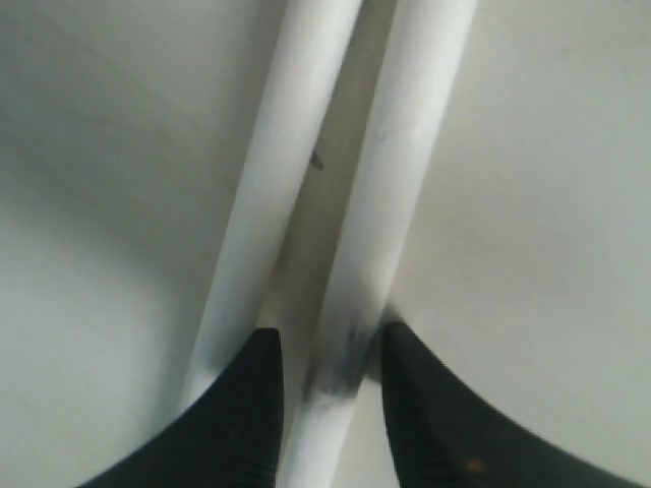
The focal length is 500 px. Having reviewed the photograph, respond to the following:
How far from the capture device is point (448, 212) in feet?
0.35

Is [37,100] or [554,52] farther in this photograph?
[37,100]

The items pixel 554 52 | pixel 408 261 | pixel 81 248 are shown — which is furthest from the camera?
pixel 81 248

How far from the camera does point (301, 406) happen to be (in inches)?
4.98

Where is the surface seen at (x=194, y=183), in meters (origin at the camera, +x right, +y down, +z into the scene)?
(-0.032, -0.010, 0.124)

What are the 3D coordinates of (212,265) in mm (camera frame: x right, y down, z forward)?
(-29, 11, 129)

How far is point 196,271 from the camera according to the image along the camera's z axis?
131mm

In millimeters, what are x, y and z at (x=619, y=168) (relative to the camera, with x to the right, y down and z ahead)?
(55, -10, 94)

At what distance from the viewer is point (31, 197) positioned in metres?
0.14

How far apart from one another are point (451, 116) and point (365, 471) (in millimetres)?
94

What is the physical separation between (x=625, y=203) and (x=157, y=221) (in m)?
0.11

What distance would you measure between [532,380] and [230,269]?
0.07m

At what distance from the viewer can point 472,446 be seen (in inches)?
2.73

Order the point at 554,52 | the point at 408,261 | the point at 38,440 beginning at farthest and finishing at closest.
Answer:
1. the point at 38,440
2. the point at 408,261
3. the point at 554,52

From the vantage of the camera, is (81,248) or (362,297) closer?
(362,297)

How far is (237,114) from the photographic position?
0.12 m

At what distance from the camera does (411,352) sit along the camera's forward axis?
100mm

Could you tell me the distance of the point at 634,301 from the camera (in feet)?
0.33

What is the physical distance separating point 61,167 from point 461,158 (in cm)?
10.3

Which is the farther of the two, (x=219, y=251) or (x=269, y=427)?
(x=219, y=251)

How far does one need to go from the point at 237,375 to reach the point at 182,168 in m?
0.06

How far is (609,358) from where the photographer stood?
0.344 ft
